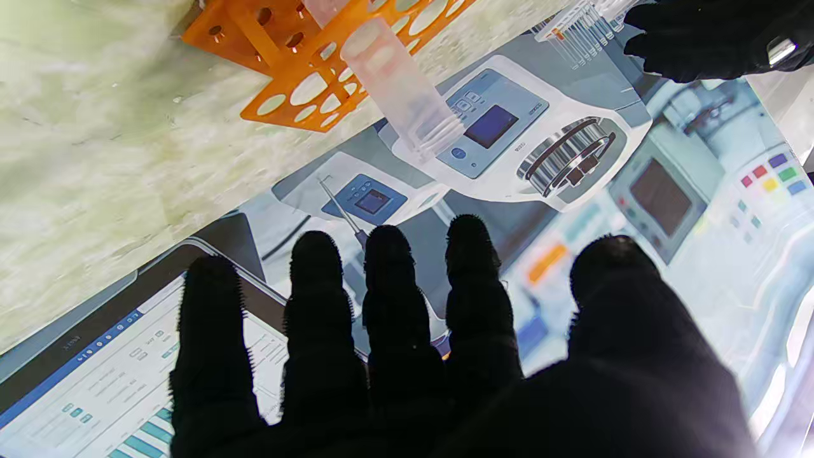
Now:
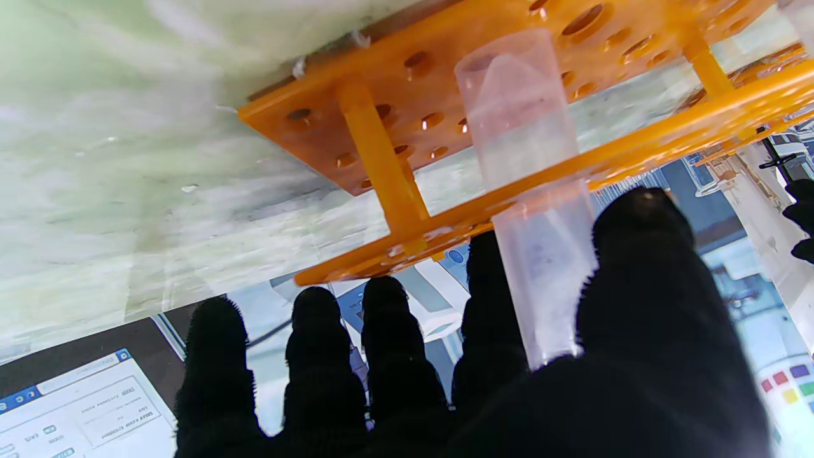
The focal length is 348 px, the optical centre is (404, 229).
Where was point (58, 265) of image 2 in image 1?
[122, 177]
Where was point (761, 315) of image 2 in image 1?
[738, 118]
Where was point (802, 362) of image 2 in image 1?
[780, 152]
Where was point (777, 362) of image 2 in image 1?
[756, 158]
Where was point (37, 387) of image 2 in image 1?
[138, 308]
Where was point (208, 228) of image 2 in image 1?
[201, 132]
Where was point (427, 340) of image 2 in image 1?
[419, 211]
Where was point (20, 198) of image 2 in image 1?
[93, 122]
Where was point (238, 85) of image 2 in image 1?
[177, 20]
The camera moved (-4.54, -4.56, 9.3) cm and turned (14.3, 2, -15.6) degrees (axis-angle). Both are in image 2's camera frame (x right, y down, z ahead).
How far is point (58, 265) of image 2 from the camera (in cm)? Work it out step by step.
Match in image 1: (122, 177)
Lens distortion: small
Corrected for the turn = (122, 177) rotated by (-14.3, -2, 15.6) degrees = (124, 188)
Disparity in y = 188 - 265 = -77 px
Pixels from centre = 188 - 229 = -41 px
Depth = (focal length * move down - pixels from centre * move ahead) / disparity = (348 * (-4.56) - (-41) * 9.3) / (-77) = (-1586.88 - (-381.3)) / (-77) = -1205.58 / (-77) = 15.7 cm
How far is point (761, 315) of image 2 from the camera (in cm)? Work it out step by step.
Match in image 1: (738, 118)
Lens distortion: small
Corrected for the turn = (738, 118) rotated by (-14.3, -2, 15.6) degrees = (716, 296)
Disparity in x = 716 - 761 = -45 px
Pixels from centre = 716 - 404 = 312 px
Depth = (focal length * move right - pixels from centre * move ahead) / disparity = (348 * (-4.54) - 312 * 9.3) / (-45) = (-1579.92 - 2901.6) / (-45) = -4481.52 / (-45) = 99.6 cm
